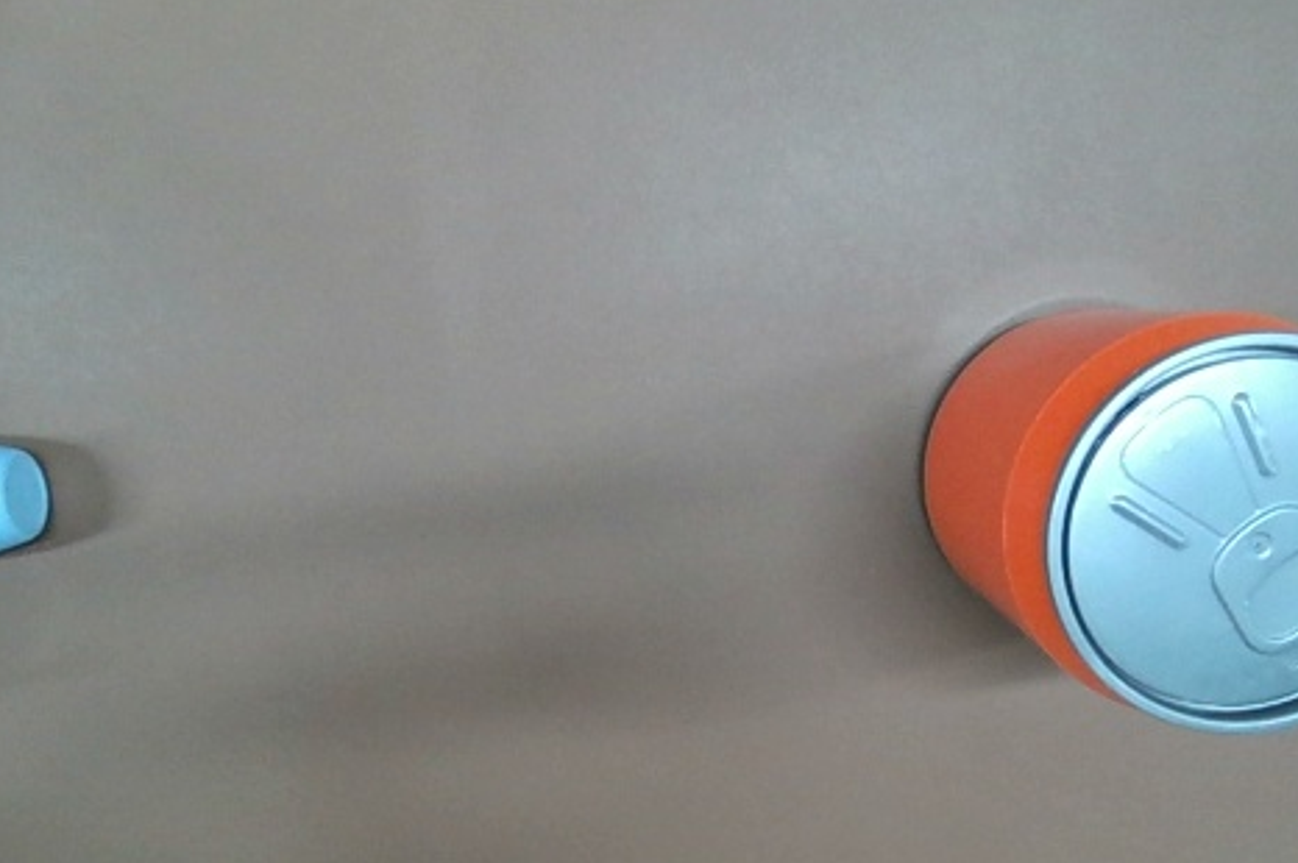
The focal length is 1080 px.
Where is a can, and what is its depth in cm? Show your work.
Position in the image: (1201, 499)
Edges: (1107, 694), (1270, 319)
Apparent size = √((1270 − 1107)² + (694 − 319)²) = 409 px
Actual size ≈ 16.4 cm
Distance = focal length × actual size ÷ apparent size = 1080 × 16.4 ÷ 409 = 43.3 cm
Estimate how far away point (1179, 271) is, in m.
0.608
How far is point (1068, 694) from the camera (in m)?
0.659
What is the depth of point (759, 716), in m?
0.664
